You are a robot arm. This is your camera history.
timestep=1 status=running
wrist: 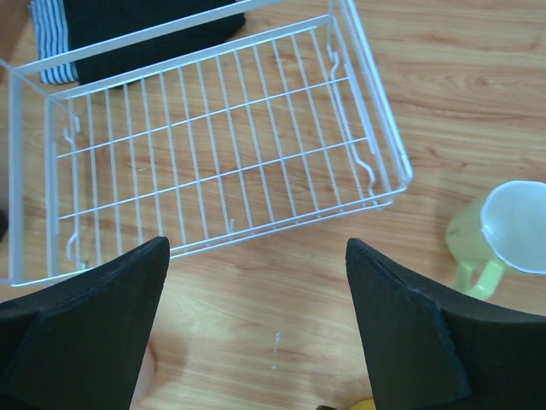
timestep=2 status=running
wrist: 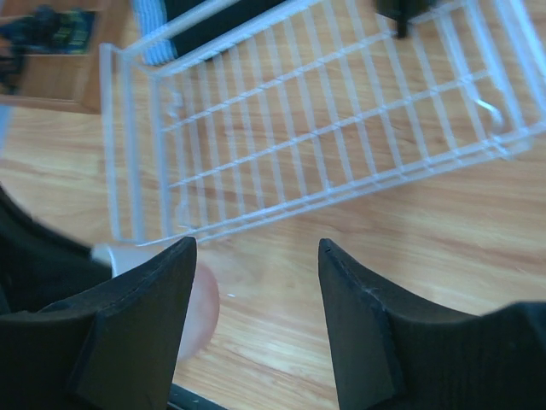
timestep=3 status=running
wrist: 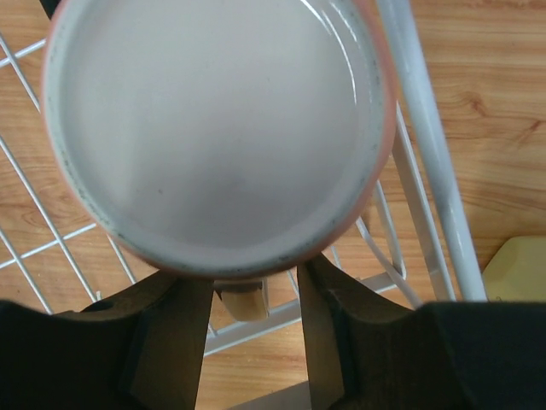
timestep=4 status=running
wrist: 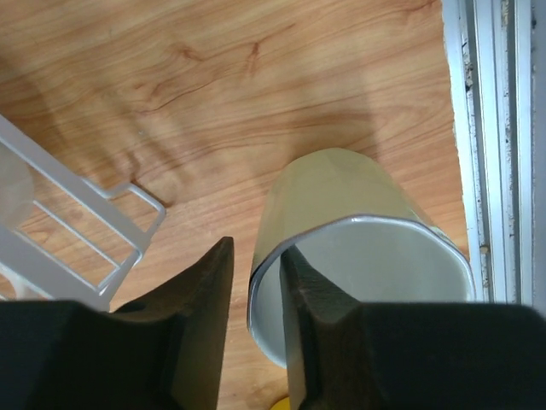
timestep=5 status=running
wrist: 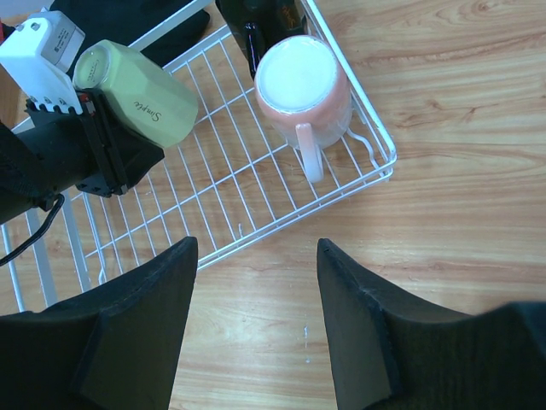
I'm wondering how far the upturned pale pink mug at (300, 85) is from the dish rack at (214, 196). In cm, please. 21.2 centimetres
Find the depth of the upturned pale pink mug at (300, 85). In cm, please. 28.6 centimetres
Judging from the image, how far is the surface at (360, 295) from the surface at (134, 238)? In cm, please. 44.8 centimetres
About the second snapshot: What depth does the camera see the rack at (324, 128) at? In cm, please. 42.6 centimetres
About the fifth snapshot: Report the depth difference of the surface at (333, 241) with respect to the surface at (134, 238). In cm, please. -8.0 centimetres
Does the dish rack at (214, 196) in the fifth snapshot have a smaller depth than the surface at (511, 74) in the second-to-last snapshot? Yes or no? no
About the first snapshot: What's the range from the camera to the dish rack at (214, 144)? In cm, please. 46.0 centimetres
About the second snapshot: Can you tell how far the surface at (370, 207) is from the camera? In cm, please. 38.9 centimetres
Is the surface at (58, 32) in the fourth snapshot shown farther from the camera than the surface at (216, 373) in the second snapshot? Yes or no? no
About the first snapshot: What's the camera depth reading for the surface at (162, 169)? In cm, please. 46.1 centimetres
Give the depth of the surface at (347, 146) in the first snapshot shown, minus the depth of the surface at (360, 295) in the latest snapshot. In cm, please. 35.5 centimetres
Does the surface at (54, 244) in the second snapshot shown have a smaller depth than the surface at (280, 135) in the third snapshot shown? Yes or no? no
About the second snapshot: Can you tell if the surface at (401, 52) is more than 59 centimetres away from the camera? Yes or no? no
